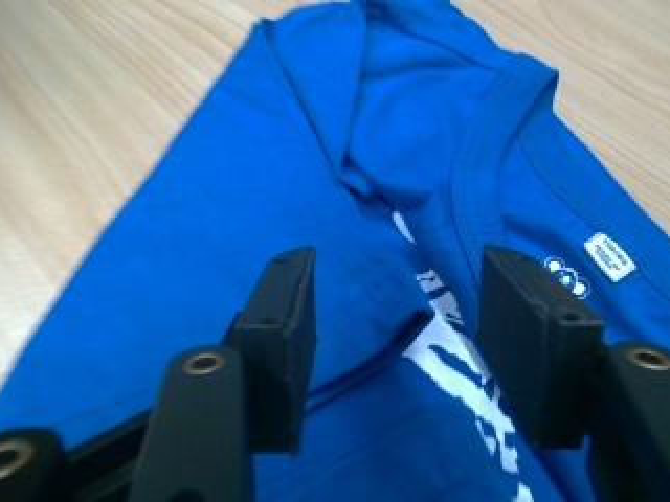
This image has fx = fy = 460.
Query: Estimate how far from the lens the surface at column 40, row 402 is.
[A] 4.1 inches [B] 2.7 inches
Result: A
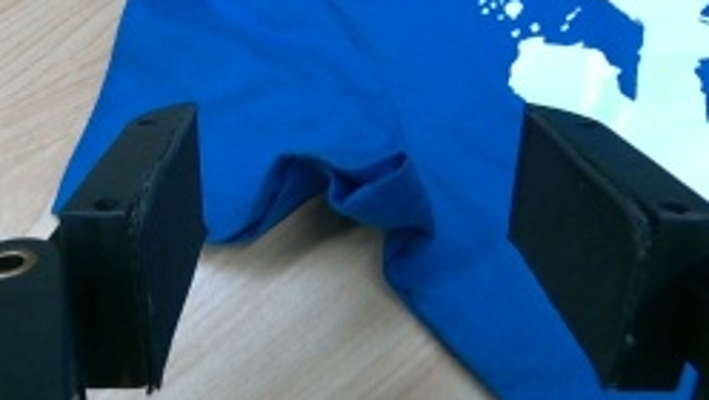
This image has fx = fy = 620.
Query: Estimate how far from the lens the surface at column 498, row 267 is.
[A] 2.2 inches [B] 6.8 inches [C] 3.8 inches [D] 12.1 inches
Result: B
